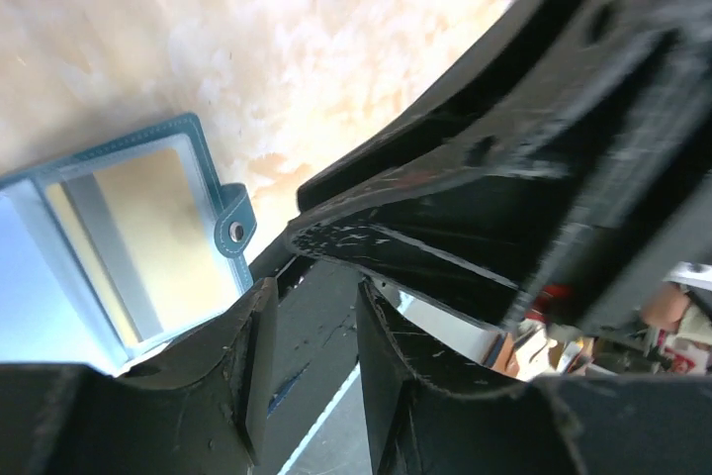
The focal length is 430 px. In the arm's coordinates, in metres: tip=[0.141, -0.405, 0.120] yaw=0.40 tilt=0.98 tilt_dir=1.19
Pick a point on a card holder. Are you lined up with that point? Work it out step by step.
Card holder: at (135, 228)
Going straight down, the gripper lands at: (180, 247)
Offset right in the image ≈ -0.019 m
Offset up in the image ≈ 0.012 m
Image right, in the arm's axes = (cos(yaw), sin(yaw)) = (cos(0.40), sin(0.40)) = (0.921, 0.389)
Image up, in the arm's axes = (-sin(yaw), cos(yaw)) = (-0.389, 0.921)
Move = offset right × image right + offset up × image up = -0.019 × (0.921, 0.389) + 0.012 × (-0.389, 0.921) = (-0.022, 0.004) m
Goal = tip + move = (0.141, -0.405) + (-0.022, 0.004) = (0.119, -0.401) m
Distance to move = √((-0.022)² + 0.004²) = 0.022 m
Lined up (within 0.02 m)? 0.022 ≥ 0.02, so no
